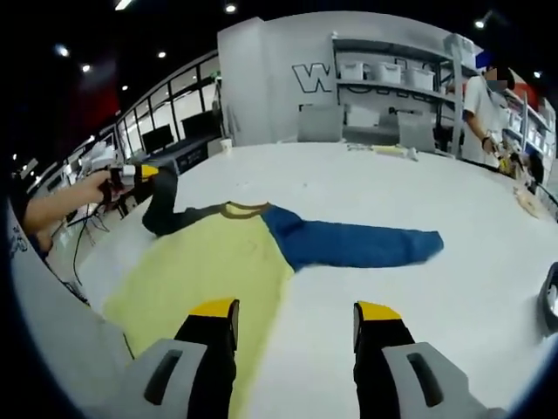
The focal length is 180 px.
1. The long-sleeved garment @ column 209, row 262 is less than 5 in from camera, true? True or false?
False
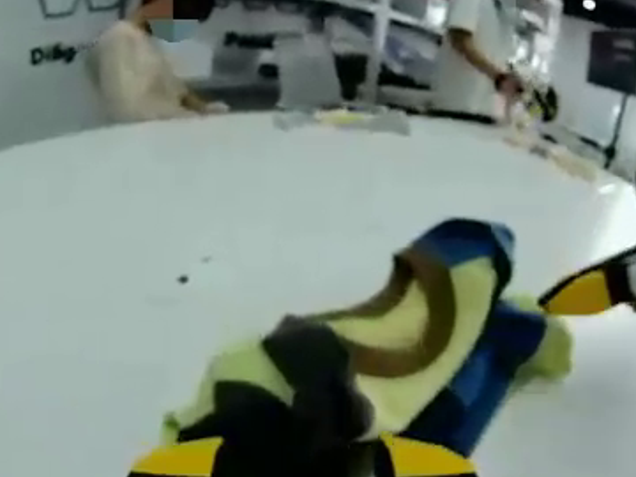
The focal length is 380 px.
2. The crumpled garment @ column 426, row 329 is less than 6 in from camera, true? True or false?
False
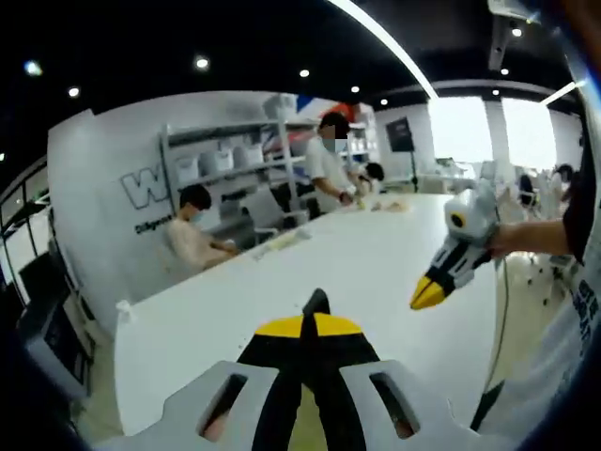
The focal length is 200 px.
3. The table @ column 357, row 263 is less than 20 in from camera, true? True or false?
False
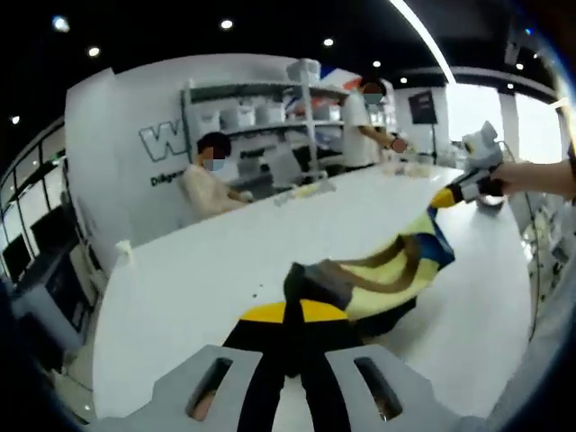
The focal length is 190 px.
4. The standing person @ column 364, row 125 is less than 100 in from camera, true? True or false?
True
